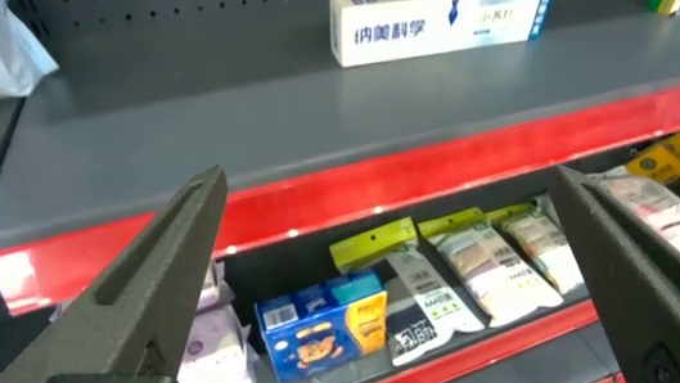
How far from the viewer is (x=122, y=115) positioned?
1.166ft

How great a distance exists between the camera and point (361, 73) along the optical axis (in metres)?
0.389

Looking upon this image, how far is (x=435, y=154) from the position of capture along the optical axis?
31.1 cm

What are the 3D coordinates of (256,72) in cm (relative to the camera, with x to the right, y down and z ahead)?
(-7.6, -11.1, 39.8)

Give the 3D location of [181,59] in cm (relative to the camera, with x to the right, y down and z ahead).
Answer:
(-15.5, -13.0, 42.6)

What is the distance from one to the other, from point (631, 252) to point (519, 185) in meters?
0.806

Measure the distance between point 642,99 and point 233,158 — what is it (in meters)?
0.344

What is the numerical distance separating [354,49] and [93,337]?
357 millimetres

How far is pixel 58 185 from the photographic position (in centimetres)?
29.3

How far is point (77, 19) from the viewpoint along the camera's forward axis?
47.2cm

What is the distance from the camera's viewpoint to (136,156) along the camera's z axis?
31.2 centimetres

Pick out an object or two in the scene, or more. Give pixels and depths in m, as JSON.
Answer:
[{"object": "white box", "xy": [441, 22], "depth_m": 0.396}, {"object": "blue box", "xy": [322, 332], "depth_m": 0.533}]

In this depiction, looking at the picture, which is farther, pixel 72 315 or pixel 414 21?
pixel 414 21

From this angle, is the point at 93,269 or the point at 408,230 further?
the point at 408,230

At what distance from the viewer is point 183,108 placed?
357mm

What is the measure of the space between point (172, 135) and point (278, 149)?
0.287 ft

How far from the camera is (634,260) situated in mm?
87

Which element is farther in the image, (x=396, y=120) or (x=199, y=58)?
(x=199, y=58)
